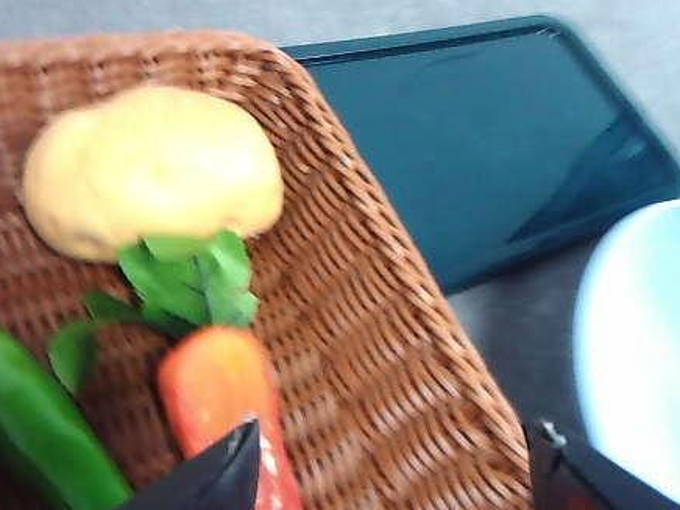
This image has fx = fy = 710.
The yellow potato is roughly six centimetres across.
The actual length of the yellow potato is close to nine centimetres.
